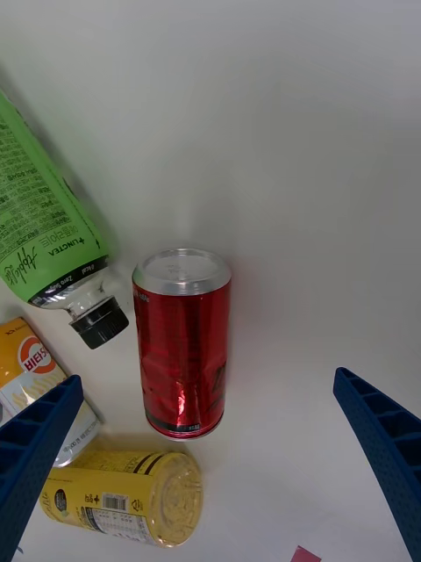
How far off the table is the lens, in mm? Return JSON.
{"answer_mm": 172}
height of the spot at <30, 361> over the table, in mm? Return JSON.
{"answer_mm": 27}
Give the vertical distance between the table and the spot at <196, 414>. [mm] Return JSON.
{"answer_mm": 50}
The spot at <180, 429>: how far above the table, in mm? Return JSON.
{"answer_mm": 55}
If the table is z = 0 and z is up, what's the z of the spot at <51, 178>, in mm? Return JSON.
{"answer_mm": 28}
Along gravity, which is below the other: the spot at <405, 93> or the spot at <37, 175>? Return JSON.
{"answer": "spot at <405, 93>"}
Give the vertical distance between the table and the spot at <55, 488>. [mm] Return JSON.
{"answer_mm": 53}
